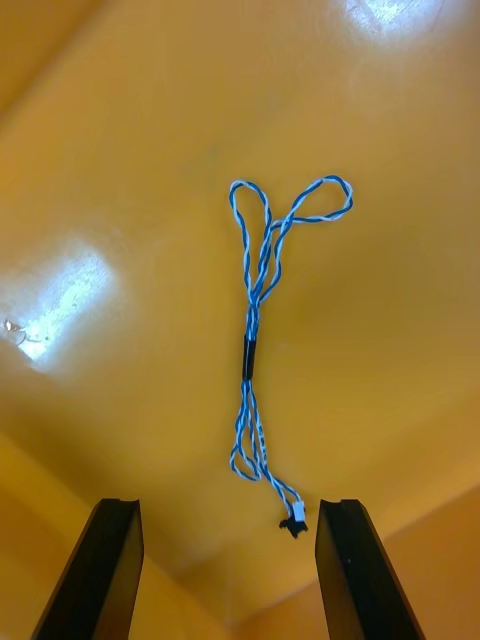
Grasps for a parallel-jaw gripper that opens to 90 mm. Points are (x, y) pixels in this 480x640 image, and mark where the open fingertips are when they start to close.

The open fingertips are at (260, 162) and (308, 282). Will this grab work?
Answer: No

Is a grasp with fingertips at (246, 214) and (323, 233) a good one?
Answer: Yes

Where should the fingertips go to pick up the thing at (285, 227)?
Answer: [[249, 229], [313, 242]]

